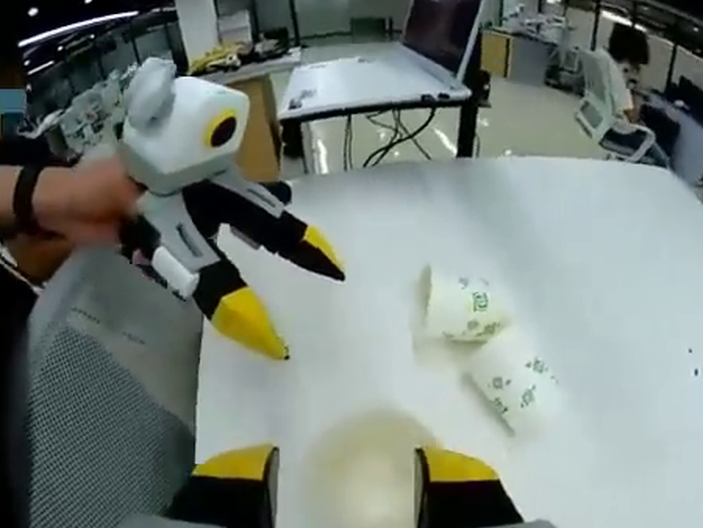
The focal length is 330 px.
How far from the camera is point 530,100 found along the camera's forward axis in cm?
297.9

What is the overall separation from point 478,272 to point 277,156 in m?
1.821

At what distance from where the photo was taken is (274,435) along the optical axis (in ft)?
0.843

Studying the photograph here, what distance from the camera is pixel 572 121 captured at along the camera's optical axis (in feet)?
8.680

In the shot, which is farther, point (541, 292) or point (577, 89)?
point (577, 89)

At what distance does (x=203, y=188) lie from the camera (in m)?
0.217

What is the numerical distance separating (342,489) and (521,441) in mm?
162

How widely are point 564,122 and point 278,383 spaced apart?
355.4cm

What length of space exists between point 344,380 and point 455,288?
132 millimetres

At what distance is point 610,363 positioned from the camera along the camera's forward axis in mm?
271

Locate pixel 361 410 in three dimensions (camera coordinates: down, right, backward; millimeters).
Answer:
(129, 9, -271)

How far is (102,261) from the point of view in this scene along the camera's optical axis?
0.251 metres

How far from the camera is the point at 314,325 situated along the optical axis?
33.8 centimetres

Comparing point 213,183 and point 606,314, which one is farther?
point 606,314

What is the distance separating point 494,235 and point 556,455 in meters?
0.293

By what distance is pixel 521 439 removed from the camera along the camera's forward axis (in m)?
0.235

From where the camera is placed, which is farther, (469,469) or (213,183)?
(213,183)

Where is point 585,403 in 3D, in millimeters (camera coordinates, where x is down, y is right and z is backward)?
(134, 237, -246)

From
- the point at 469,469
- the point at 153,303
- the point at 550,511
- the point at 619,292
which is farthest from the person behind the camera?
the point at 619,292

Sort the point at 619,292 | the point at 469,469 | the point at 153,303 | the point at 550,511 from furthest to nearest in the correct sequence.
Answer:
the point at 619,292 → the point at 153,303 → the point at 550,511 → the point at 469,469

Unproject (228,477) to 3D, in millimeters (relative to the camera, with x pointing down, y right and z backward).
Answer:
(64, -37, -79)

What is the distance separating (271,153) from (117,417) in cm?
183.4

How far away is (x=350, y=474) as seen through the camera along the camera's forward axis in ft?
0.754
